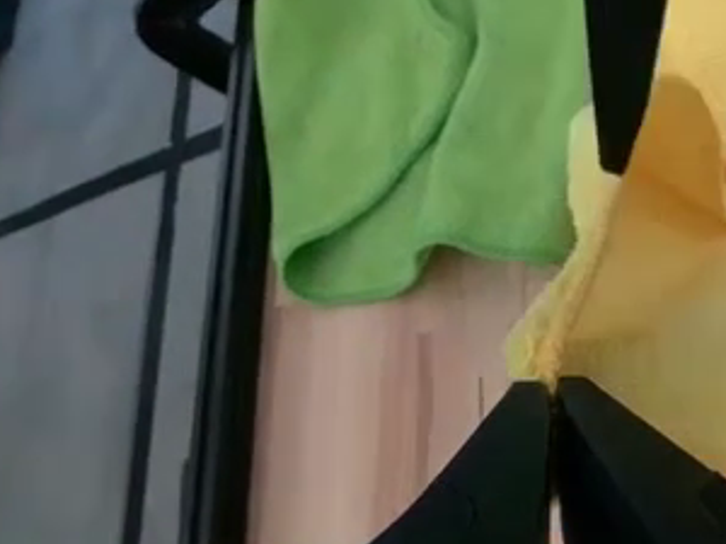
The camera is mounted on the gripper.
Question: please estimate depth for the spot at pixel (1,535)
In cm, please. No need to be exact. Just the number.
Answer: 221

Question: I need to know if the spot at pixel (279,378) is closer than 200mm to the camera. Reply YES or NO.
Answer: NO.

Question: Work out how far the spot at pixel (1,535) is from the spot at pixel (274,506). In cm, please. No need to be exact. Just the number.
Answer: 216

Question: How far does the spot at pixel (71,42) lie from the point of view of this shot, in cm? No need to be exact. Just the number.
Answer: 274

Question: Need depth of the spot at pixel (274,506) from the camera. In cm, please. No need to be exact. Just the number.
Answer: 35

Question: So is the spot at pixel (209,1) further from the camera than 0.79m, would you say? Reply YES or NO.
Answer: NO.

